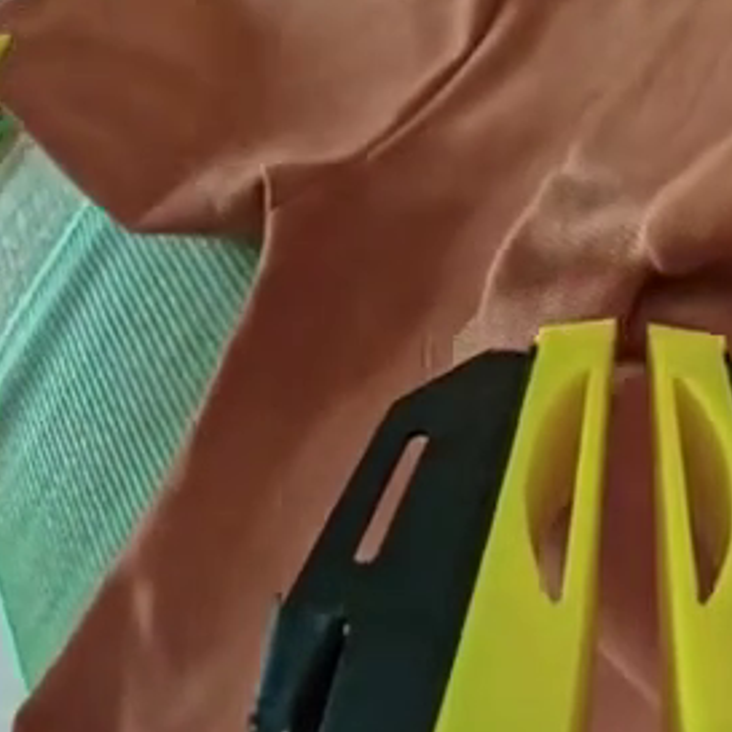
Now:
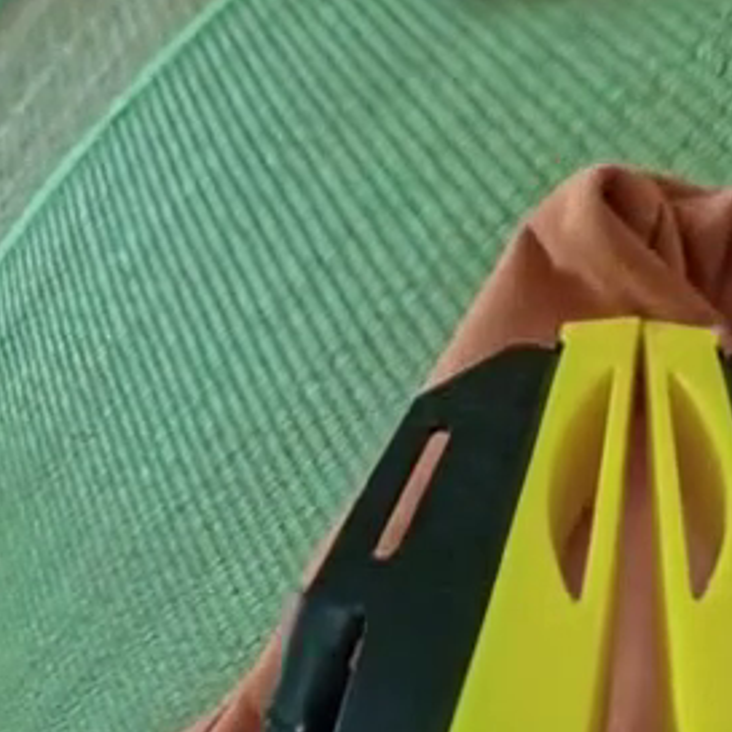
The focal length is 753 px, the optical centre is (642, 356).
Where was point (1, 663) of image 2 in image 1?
[173, 336]
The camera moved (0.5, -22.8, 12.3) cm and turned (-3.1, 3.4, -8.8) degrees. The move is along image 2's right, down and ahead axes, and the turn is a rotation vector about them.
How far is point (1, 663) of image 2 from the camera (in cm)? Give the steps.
In image 1: (173, 336)
Lens distortion: too large to triangulate
Depth by eye ≈ 26.8 cm
